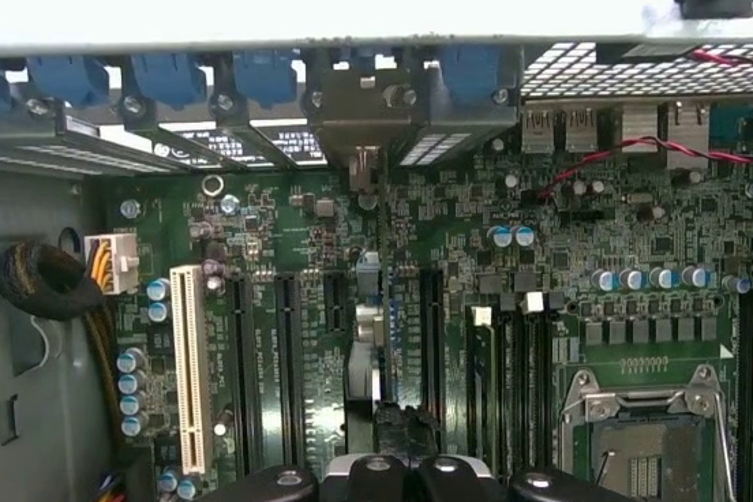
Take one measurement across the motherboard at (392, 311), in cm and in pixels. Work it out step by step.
Real span ~ 27.6 cm
Edge pixels: (117, 298), (744, 328)
Span in pixels = sqrt((744 - 117)**2 + (328 - 298)**2) = 628 px
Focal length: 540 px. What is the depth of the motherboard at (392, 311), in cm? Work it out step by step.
Depth = focal length * real span / span in pixels = 540 * 27.6 / 628 = 23.7 cm
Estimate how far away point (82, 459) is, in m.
0.210
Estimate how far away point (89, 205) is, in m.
0.223
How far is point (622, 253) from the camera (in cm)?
23.4
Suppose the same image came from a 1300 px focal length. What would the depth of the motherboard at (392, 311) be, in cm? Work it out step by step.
Depth = focal length * real span / span in pixels = 1300 * 27.6 / 628 = 57.1 cm
